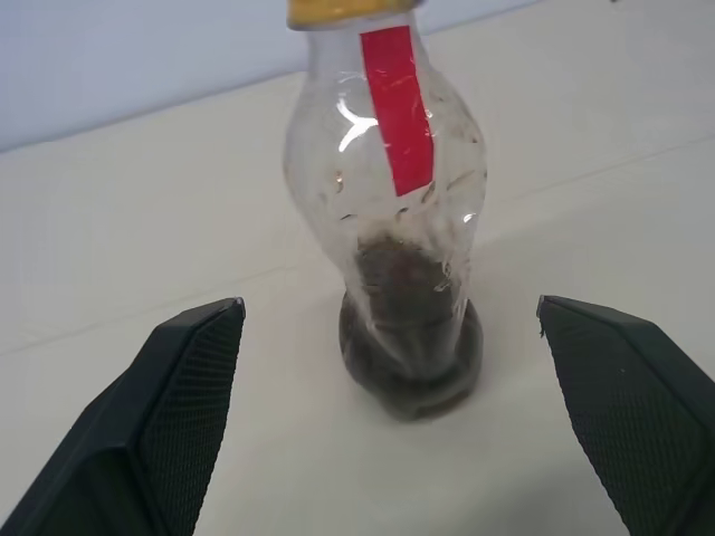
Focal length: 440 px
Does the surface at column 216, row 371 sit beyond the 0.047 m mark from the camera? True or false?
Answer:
True.
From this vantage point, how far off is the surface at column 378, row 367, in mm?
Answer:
From the lens, the surface at column 378, row 367 is about 173 mm away.
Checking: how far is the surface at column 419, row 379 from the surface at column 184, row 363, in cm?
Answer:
The surface at column 419, row 379 and the surface at column 184, row 363 sit about 11.5 cm from each other.
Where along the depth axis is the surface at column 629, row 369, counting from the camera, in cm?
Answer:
The z-distance from the camera to the surface at column 629, row 369 is 7.1 cm.
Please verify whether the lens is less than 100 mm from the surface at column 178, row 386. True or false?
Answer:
True.
